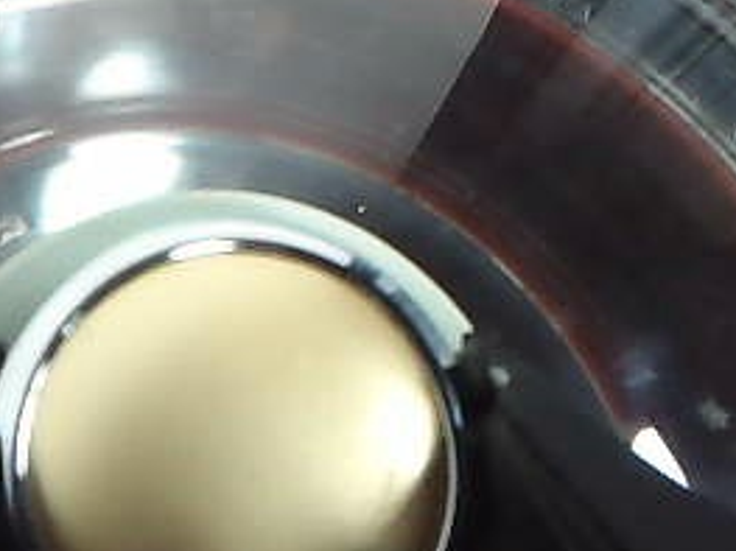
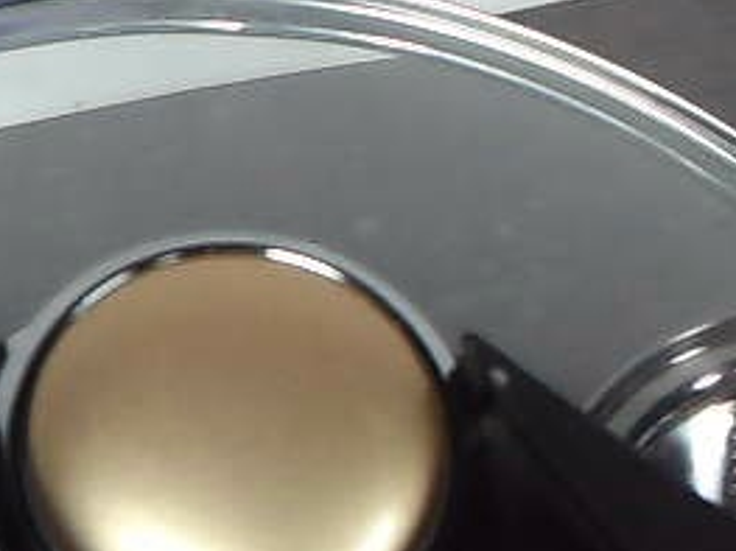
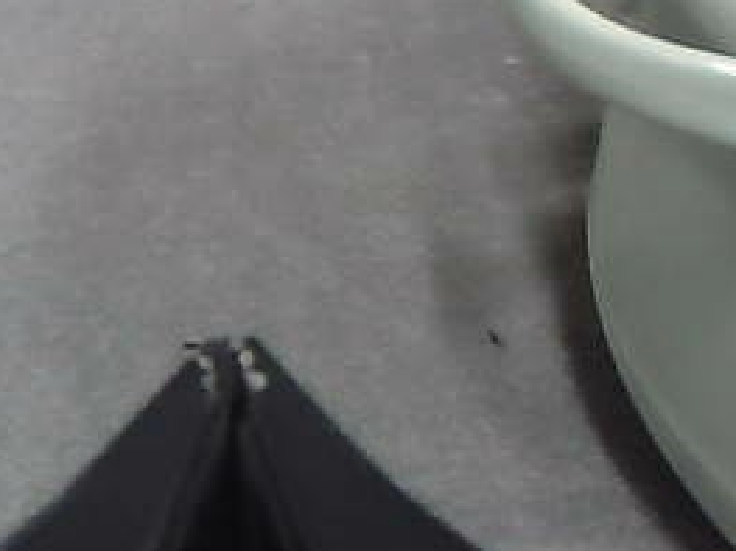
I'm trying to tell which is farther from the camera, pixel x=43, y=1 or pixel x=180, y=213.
Pixel x=43, y=1
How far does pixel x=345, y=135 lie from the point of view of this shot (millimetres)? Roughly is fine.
376 mm
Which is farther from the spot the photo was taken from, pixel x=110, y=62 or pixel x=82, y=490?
Pixel x=110, y=62
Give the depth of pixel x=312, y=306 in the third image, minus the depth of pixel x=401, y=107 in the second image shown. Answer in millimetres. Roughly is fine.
-516 mm
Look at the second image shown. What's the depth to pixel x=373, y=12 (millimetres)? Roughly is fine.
198 mm
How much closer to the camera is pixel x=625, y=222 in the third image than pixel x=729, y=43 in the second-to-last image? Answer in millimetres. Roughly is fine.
566 mm
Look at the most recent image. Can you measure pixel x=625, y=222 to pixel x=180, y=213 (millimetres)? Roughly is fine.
131 mm
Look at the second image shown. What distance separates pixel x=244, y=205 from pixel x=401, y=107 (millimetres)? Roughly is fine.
132 mm
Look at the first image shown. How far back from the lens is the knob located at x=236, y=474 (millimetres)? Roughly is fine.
109 mm
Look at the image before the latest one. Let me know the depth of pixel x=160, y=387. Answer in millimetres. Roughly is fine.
105 mm
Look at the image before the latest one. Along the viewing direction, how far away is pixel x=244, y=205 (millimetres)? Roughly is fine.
777 mm
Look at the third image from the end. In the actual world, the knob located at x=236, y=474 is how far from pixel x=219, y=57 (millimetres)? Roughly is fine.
95 mm
